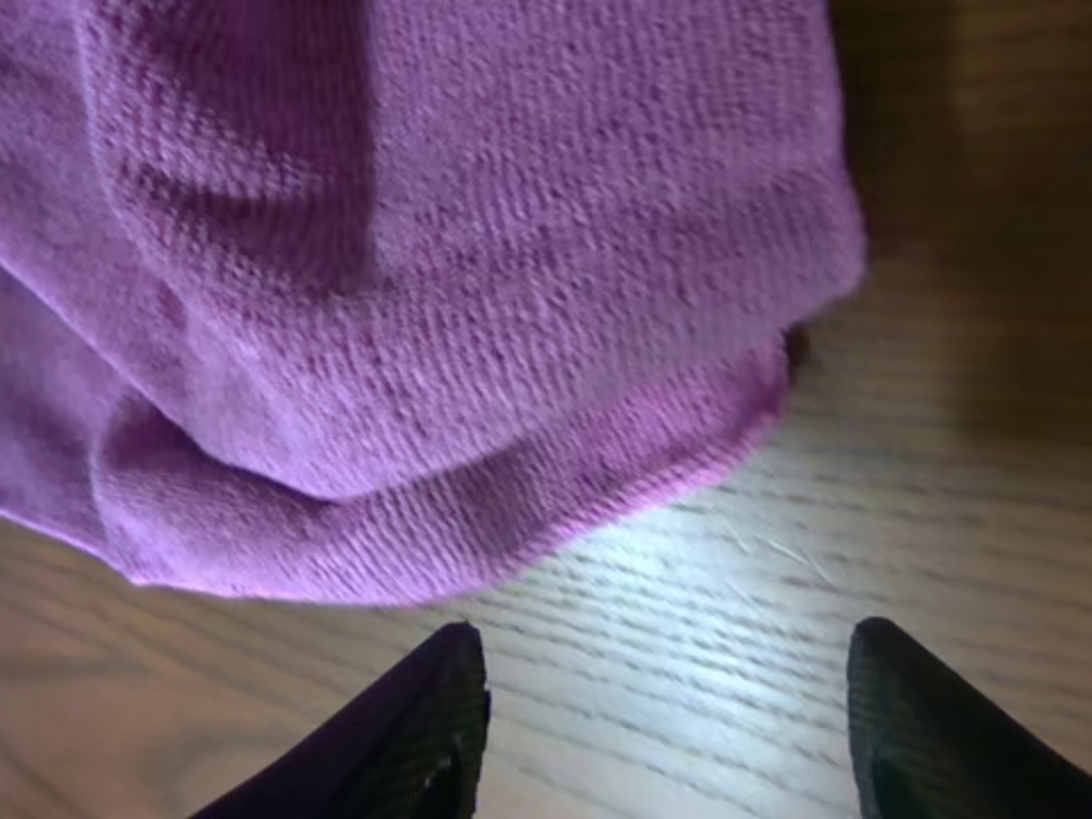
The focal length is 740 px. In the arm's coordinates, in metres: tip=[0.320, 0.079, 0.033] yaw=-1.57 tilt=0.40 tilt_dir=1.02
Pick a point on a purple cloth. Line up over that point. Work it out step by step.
Purple cloth: at (387, 253)
Where the gripper would land: (742, 541)
Error right in the picture ≈ -0.039 m
Error up in the picture ≈ 0.053 m
Picture right, in the arm's axes = (cos(yaw), sin(yaw)) = (cos(-1.57), sin(-1.57)) = (0.001, -1.000)
Picture up, in the arm's axes = (-sin(yaw), cos(yaw)) = (1.000, 0.001)
Move = error right * picture right + error up * picture up = -0.039 * (0.001, -1.000) + 0.053 * (1.000, 0.001) = (0.053, 0.039) m
Target = tip + move = (0.320, 0.079) + (0.053, 0.039) = (0.373, 0.118) m
Length of the move = sqrt(0.053^2 + 0.039^2) = 0.066 m
Lined up before moving (within 0.02 m)? 0.066 >= 0.02, so no
